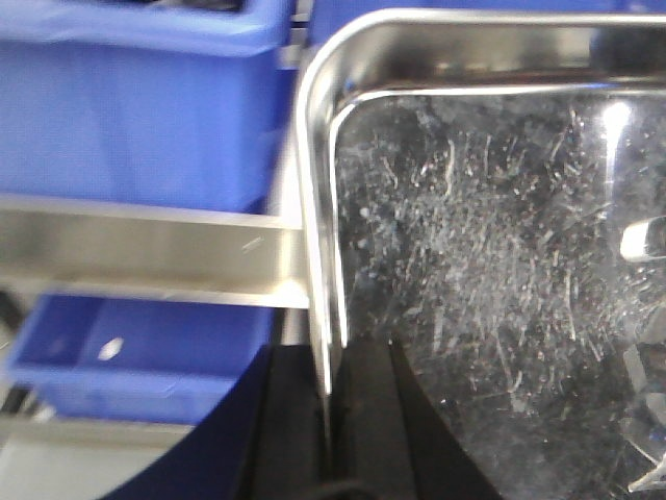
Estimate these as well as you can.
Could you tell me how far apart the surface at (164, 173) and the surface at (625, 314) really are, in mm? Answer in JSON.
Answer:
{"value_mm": 311}
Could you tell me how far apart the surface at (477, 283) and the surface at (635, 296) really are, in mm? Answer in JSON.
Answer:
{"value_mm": 53}
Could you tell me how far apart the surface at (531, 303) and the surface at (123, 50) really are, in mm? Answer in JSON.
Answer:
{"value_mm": 263}
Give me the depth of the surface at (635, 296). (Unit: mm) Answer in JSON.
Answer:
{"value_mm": 162}
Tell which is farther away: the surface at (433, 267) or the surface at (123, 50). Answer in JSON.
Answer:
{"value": "surface at (123, 50)"}
